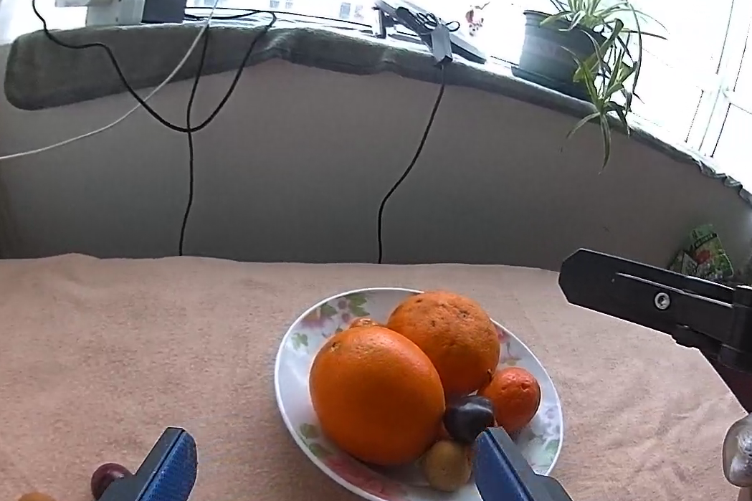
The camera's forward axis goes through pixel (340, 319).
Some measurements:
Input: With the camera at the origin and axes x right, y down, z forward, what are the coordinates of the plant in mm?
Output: (395, -481, 473)
